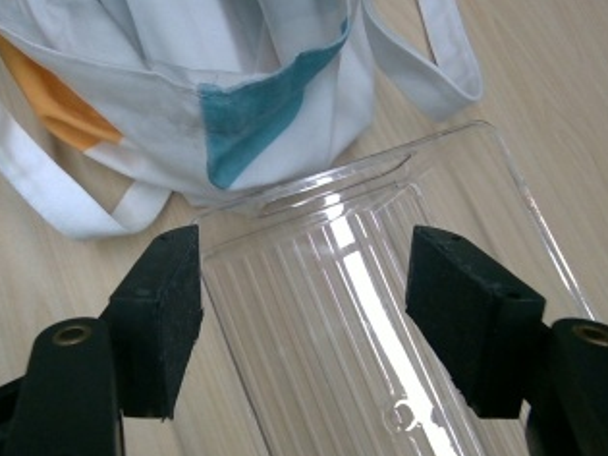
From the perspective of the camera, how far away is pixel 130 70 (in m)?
0.17

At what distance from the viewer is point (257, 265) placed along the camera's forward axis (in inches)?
9.57

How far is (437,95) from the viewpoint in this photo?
0.768 ft

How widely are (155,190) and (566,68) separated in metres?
0.32

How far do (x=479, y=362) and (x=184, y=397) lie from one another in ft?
0.60

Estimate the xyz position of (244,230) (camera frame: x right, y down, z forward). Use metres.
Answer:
(-0.036, 0.002, 0.247)

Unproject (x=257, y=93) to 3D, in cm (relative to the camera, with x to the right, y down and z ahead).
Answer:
(-1.9, -5.5, 17.1)

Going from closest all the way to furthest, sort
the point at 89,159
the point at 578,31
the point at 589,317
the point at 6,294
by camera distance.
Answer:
1. the point at 6,294
2. the point at 89,159
3. the point at 589,317
4. the point at 578,31

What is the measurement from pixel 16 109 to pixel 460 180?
0.928ft

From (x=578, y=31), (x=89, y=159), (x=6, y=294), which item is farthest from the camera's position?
(x=578, y=31)

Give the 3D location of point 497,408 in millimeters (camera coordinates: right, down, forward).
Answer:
(34, 32, 78)

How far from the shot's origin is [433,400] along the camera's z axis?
0.25 metres

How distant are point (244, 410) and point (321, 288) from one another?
79 mm

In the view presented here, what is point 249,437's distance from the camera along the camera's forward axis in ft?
0.72

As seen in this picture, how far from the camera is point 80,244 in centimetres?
22.4

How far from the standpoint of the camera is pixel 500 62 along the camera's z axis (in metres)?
0.33

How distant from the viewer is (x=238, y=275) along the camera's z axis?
0.24 meters

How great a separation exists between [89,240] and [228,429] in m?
0.13

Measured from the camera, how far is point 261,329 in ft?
0.77

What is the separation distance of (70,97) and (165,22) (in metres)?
0.10

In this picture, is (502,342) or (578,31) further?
(578,31)

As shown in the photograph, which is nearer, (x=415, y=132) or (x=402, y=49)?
(x=402, y=49)

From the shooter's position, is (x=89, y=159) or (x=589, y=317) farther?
(x=589, y=317)
